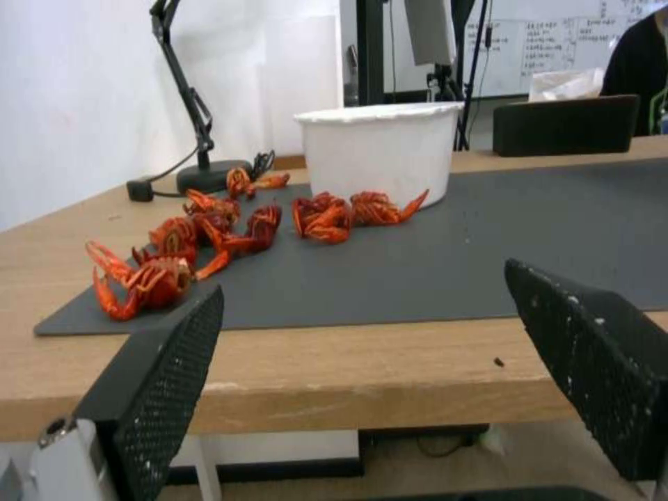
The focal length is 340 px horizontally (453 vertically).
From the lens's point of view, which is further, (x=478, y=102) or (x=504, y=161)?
(x=478, y=102)

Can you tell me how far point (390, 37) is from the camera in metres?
2.46

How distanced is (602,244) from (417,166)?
181mm

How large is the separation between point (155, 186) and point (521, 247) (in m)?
0.67

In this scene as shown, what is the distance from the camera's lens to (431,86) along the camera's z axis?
2109mm

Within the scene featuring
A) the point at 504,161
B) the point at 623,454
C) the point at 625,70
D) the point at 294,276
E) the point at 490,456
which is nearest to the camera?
the point at 623,454

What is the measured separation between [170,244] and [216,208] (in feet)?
0.29

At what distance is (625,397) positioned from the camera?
0.232ft

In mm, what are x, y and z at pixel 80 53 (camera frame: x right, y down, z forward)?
(-558, -336, 747)

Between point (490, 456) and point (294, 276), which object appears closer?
point (294, 276)

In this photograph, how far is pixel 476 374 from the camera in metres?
0.18

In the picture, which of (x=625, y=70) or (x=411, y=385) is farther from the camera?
(x=625, y=70)

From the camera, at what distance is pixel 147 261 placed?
26.5 centimetres

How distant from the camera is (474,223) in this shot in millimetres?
365

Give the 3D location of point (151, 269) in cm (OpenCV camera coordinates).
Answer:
(-13.1, 0.8, 24.5)

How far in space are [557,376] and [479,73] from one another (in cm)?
266.3

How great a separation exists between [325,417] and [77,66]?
2.919 ft

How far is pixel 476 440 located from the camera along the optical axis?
3.862 ft

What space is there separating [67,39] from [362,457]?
116.4 cm

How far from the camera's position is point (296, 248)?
342 mm

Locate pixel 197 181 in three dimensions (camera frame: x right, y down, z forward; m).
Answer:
(-0.239, -0.098, 0.601)

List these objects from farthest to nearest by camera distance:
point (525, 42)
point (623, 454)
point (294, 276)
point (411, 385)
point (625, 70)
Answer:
1. point (525, 42)
2. point (625, 70)
3. point (294, 276)
4. point (411, 385)
5. point (623, 454)

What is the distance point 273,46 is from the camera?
2.276 feet
